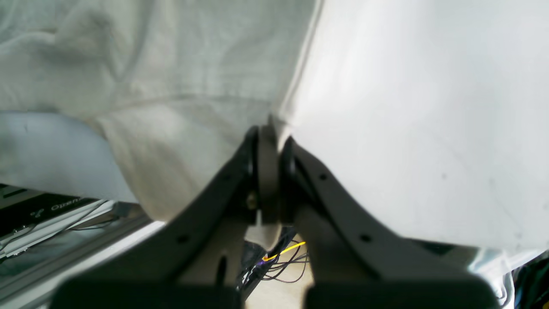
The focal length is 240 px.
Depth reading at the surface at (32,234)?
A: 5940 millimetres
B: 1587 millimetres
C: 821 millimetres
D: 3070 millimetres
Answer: C
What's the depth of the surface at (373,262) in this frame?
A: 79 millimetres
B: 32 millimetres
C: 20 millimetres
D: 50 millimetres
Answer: D
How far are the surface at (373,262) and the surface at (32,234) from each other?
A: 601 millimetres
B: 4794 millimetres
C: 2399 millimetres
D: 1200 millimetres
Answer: D
